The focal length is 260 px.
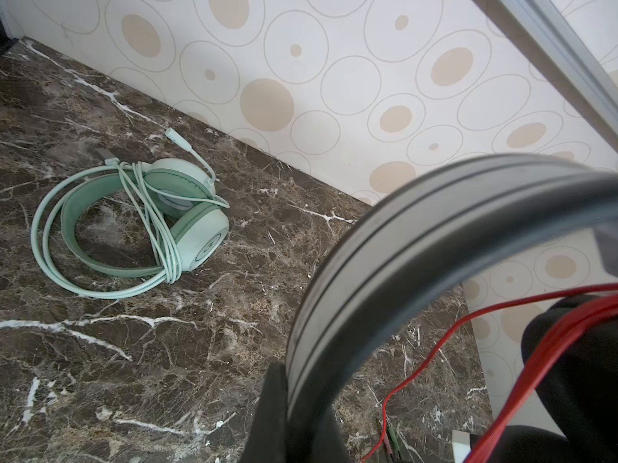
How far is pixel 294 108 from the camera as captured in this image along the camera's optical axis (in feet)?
1.646

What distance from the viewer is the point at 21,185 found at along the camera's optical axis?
319mm

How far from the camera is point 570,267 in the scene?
0.686m

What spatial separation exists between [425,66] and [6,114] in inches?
24.74

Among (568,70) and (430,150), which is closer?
(568,70)

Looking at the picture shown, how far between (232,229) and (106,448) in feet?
1.019

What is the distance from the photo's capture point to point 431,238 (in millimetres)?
57

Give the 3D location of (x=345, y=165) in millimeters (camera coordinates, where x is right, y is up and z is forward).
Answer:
(84, 145, 619)

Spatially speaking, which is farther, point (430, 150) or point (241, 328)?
point (430, 150)

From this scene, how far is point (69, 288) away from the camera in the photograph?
27.8cm

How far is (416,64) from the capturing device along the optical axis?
0.430 m

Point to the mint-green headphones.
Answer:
[181, 212]

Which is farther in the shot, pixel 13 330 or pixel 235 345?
pixel 235 345

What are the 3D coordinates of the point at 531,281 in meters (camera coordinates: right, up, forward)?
(0.595, -0.126, 0.741)

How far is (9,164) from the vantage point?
320 millimetres

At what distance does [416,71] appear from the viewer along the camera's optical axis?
1.442 feet

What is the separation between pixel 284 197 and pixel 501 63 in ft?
1.366

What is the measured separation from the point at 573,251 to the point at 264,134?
0.803m
